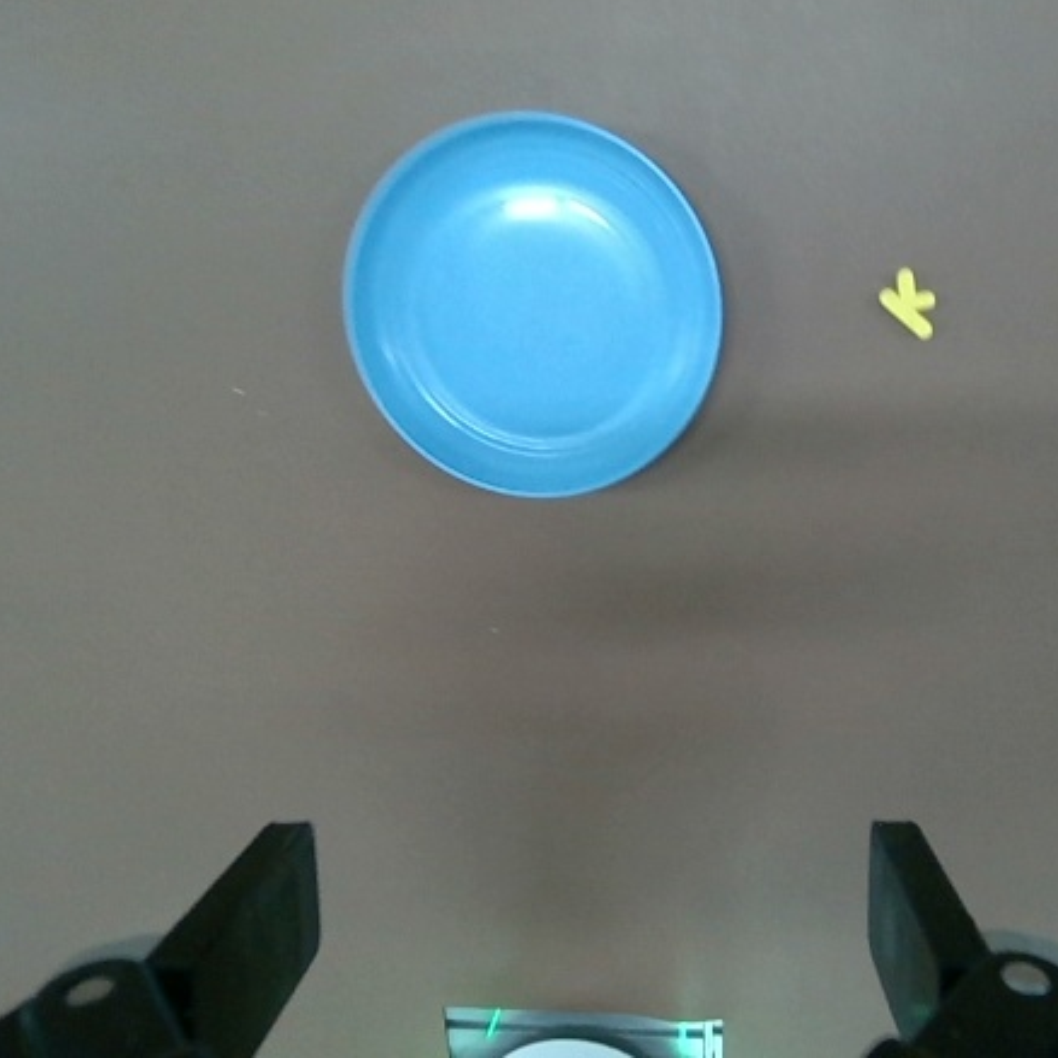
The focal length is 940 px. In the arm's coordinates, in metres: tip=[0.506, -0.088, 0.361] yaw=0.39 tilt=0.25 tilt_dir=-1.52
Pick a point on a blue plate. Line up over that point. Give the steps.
Blue plate: at (532, 303)
Where the gripper would land: (688, 397)
Offset right in the picture ≈ -0.084 m
Offset up in the picture ≈ 0.049 m
Picture right, in the arm's axes = (cos(yaw), sin(yaw)) = (cos(0.39), sin(0.39)) = (0.925, 0.380)
Picture up, in the arm's axes = (-sin(yaw), cos(yaw)) = (-0.380, 0.925)
Move = offset right × picture right + offset up × picture up = -0.084 × (0.925, 0.380) + 0.049 × (-0.380, 0.925) = (-0.096, 0.013) m
Target = tip + move = (0.506, -0.088) + (-0.096, 0.013) = (0.410, -0.075) m
Distance to move = √((-0.096)² + 0.013²) = 0.097 m
Lined up already (within 0.02 m)? 0.097 ≥ 0.02, so no
